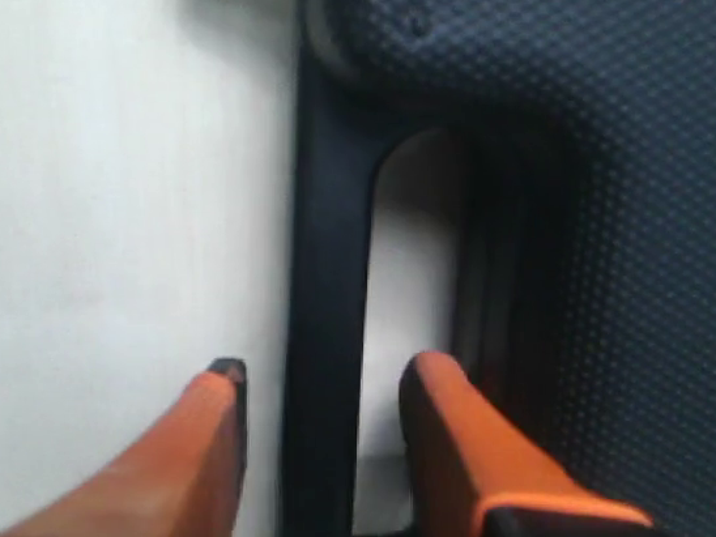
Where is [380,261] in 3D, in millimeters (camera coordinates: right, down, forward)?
(5, -2, 151)

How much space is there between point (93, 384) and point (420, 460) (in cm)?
8.1

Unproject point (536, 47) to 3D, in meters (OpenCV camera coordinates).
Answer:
(0.028, -0.035, 0.103)

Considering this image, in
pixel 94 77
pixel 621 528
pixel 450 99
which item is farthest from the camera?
pixel 94 77

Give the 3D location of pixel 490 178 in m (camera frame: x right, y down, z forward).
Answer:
(0.028, -0.019, 0.138)

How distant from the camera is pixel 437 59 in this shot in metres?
0.102

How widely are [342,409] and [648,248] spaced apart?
2.59 inches

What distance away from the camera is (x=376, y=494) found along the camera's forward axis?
165 mm

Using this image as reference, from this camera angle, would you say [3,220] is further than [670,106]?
Yes

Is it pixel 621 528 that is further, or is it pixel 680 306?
pixel 680 306

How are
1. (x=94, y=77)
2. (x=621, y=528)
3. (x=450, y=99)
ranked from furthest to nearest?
(x=94, y=77)
(x=450, y=99)
(x=621, y=528)

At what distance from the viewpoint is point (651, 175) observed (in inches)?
4.53

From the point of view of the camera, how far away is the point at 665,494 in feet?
0.411

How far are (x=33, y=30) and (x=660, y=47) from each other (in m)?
0.119

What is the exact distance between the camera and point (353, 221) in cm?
12.6

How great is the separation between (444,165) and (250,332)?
0.060 m

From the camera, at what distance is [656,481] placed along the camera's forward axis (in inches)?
4.91

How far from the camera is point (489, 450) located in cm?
8.6

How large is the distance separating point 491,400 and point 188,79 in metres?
0.095

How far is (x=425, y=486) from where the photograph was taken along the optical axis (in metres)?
0.108

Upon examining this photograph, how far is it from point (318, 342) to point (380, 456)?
0.153ft

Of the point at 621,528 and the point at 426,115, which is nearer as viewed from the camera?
the point at 621,528

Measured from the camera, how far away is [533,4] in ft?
0.333
